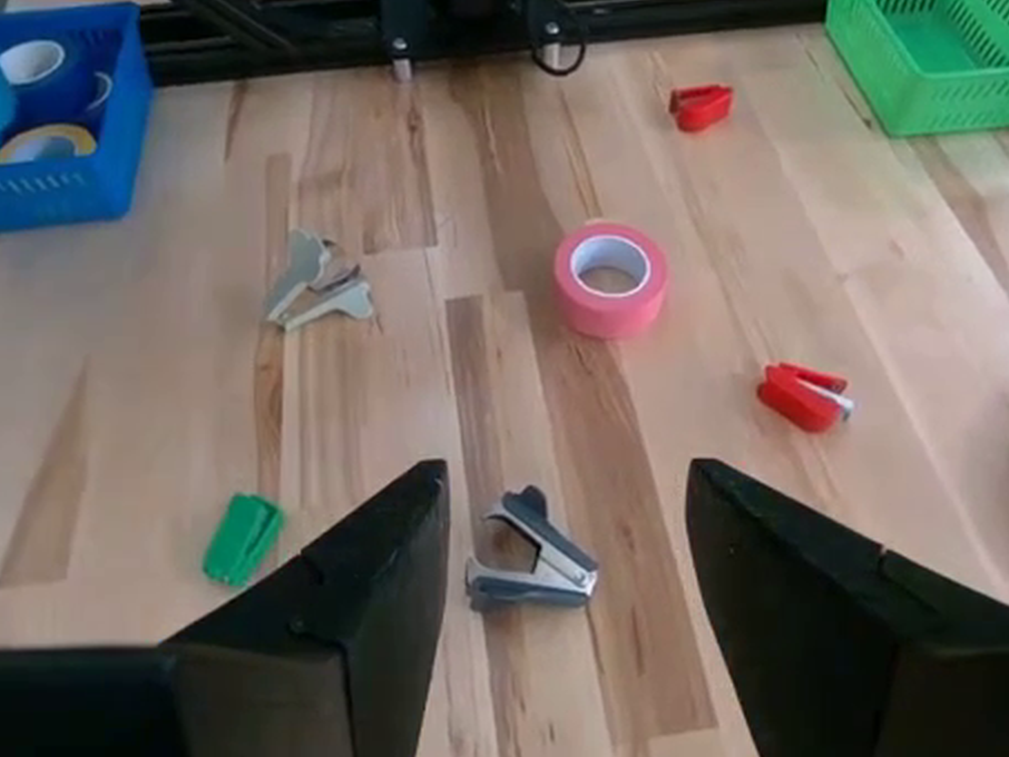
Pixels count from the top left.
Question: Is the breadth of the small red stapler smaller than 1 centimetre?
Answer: No

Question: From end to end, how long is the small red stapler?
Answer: 4.6 centimetres

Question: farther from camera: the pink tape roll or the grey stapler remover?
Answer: The pink tape roll

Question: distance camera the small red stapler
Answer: 35.2 centimetres

